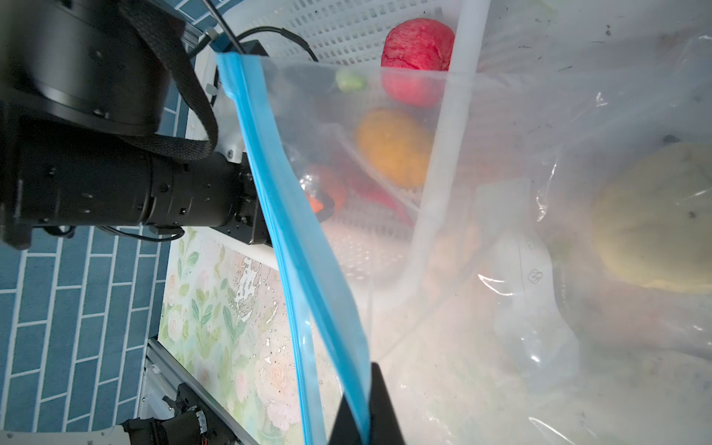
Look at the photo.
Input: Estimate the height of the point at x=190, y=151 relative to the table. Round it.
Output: It's 20 cm up.
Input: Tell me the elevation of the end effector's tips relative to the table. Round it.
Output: The drop is 18 cm.
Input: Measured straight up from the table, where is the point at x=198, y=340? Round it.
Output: It's 0 cm up.
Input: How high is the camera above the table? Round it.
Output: The camera is at 26 cm.
